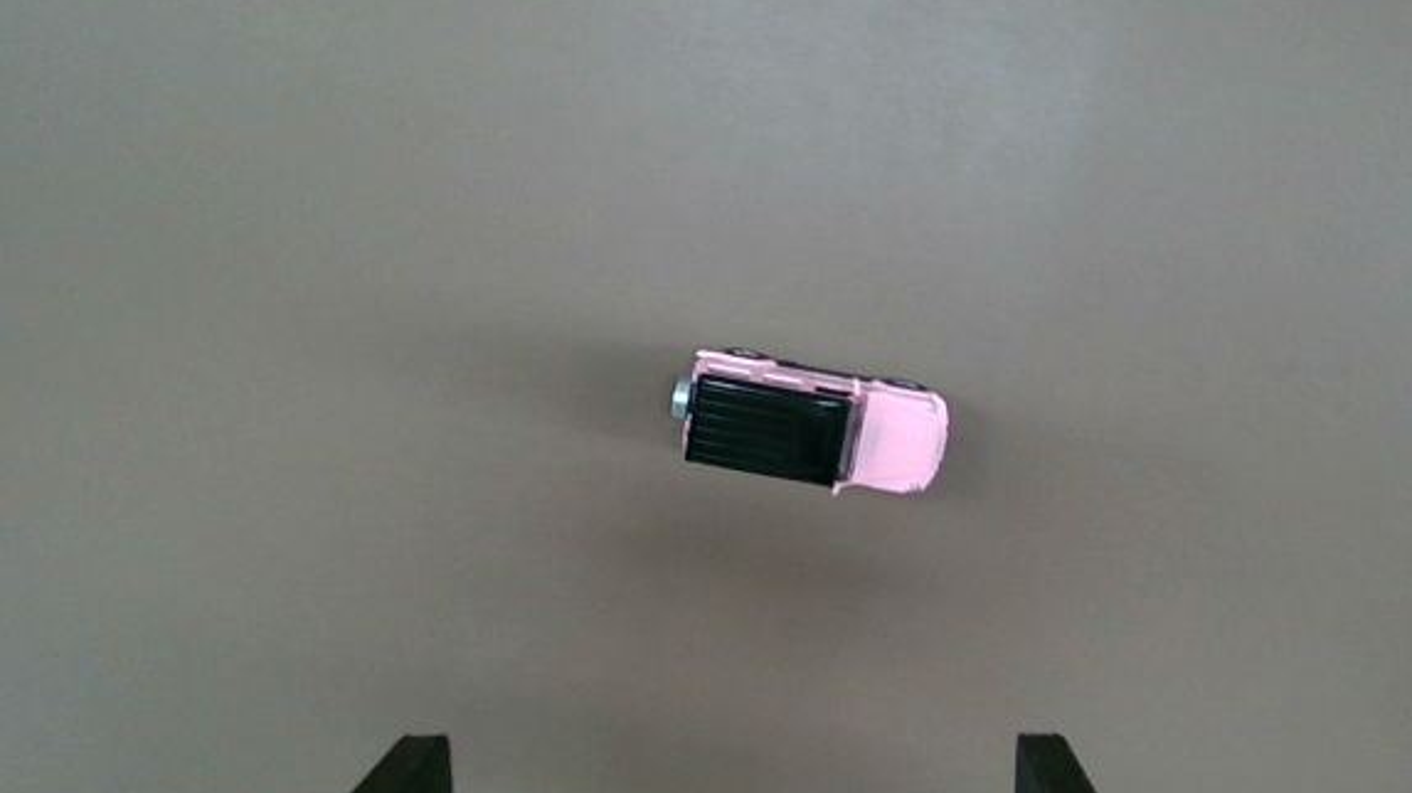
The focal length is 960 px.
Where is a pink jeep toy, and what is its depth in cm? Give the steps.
Pixel: (765, 417)
Edge pixels: (797, 479), (819, 368)
Size in pixels = √((819 − 797)² + (479 − 368)²) = 113 px
Physical size ≈ 5.5 cm
Depth = focal length × physical size ÷ size in pixels = 960 × 5.5 ÷ 113 = 46.7 cm
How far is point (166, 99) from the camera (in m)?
0.453
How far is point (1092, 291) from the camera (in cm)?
45.9
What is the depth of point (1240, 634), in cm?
49.3
